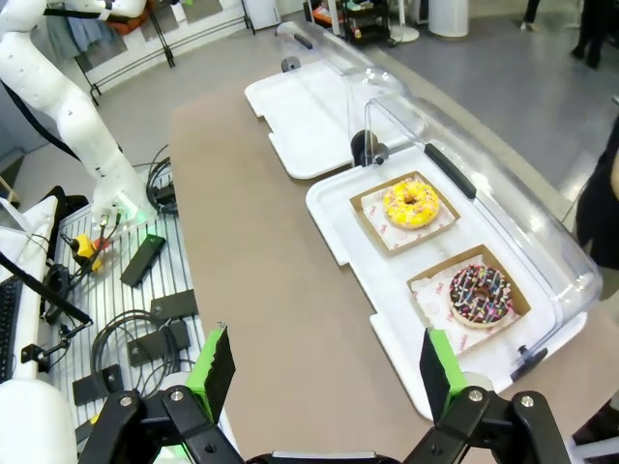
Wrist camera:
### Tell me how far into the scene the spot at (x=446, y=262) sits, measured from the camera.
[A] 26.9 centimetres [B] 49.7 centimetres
[B] 49.7 centimetres

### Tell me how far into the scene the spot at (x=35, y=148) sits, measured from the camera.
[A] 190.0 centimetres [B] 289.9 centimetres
[B] 289.9 centimetres

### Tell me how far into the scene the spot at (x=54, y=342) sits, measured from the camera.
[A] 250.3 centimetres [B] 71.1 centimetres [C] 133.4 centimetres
[B] 71.1 centimetres

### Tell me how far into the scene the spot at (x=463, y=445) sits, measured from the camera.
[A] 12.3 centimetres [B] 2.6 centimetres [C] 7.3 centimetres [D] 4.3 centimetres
[C] 7.3 centimetres

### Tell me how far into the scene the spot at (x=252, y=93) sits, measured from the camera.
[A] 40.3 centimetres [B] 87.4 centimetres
[B] 87.4 centimetres

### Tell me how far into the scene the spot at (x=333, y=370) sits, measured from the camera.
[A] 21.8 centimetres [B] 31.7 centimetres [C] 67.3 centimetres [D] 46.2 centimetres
[D] 46.2 centimetres

